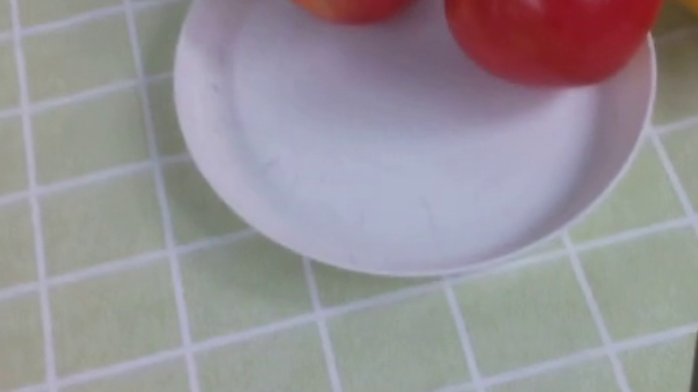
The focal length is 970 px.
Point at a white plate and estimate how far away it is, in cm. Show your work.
Location: (369, 150)
Opposite edges: (183, 29), (601, 197)
Span in pixels = √((601 - 183)² + (197 - 29)²) = 450 px
Real span ≈ 17.8 cm
Distance = focal length × real span / span in pixels = 970 × 17.8 / 450 = 38.4 cm
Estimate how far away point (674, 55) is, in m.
0.396
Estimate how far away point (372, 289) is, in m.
0.355
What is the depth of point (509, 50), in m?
0.347
